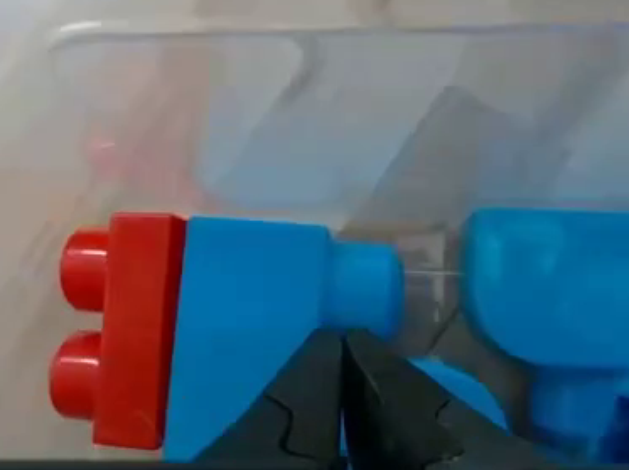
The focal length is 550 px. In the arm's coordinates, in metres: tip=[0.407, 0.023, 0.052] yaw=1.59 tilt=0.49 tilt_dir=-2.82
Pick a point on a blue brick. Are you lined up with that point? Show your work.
Blue brick: pixel (250, 329)
Where the gripper would land: (358, 343)
Gap right in the picture ≈ -0.023 m
Gap up in the picture ≈ 0.004 m
Picture right, in the arm's axes = (cos(yaw), sin(yaw)) = (cos(1.59), sin(1.59)) = (-0.019, 1.000)
Picture up, in the arm's axes = (-sin(yaw), cos(yaw)) = (-1.000, -0.019)
Move = gap right * picture right + gap up * picture up = -0.023 * (-0.019, 1.000) + 0.004 * (-1.000, -0.019) = (-0.004, -0.023) m
Target = tip + move = (0.407, 0.023) + (-0.004, -0.023) = (0.403, 0.000) m
Length of the move = sqrt((-0.004)^2 + (-0.023)^2) = 0.023 m
Lined up (within 0.02 m)? 0.023 >= 0.02, so no
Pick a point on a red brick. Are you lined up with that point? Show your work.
Red brick: pixel (129, 347)
Where the gripper would land: (358, 343)
Gap right in the picture ≈ -0.055 m
Gap up in the picture ≈ 0.000 m
Picture right, in the arm's axes = (cos(yaw), sin(yaw)) = (cos(1.59), sin(1.59)) = (-0.019, 1.000)
Picture up, in the arm's axes = (-sin(yaw), cos(yaw)) = (-1.000, -0.019)
Move = gap right * picture right + gap up * picture up = -0.055 * (-0.019, 1.000) + 0.000 * (-1.000, -0.019) = (0.001, -0.055) m
Target = tip + move = (0.407, 0.023) + (0.001, -0.055) = (0.408, -0.032) m
Length of the move = sqrt(0.001^2 + (-0.055)^2) = 0.055 m
Lined up (within 0.02 m)? 0.055 >= 0.02, so no
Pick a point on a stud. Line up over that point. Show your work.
Stud: pixel (366, 280)
Where the gripper would land: (358, 343)
Gap right in the picture ≈ 0.004 m
Gap up in the picture ≈ 0.017 m
Picture right, in the arm's axes = (cos(yaw), sin(yaw)) = (cos(1.59), sin(1.59)) = (-0.019, 1.000)
Picture up, in the arm's axes = (-sin(yaw), cos(yaw)) = (-1.000, -0.019)
Move = gap right * picture right + gap up * picture up = 0.004 * (-0.019, 1.000) + 0.017 * (-1.000, -0.019) = (-0.017, 0.004) m
Target = tip + move = (0.407, 0.023) + (-0.017, 0.004) = (0.390, 0.027) m
Length of the move = sqrt((-0.017)^2 + 0.004^2) = 0.017 m
Already lined up (within 0.02 m)? 0.017 < 0.02, so yes
